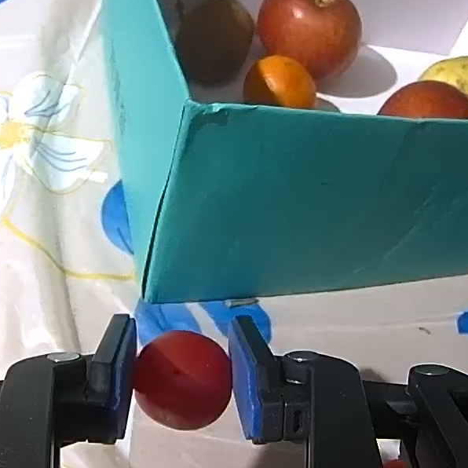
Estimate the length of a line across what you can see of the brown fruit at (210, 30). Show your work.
True size ≈ 5.1 cm
Opposite edges: (198, 3), (233, 79)
Size in the image = √((233 - 198)² + (79 - 3)²) = 84 px
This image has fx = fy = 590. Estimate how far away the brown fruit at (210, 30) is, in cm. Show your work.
Distance = focal length · true size / size in the image = 590 · 5.1 / 84 = 35.8 cm
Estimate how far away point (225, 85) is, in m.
0.35
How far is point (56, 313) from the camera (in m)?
0.23
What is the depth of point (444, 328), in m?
0.26
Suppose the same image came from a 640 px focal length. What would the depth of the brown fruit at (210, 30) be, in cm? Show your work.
Distance = focal length · true size / size in the image = 640 · 5.1 / 84 = 38.9 cm
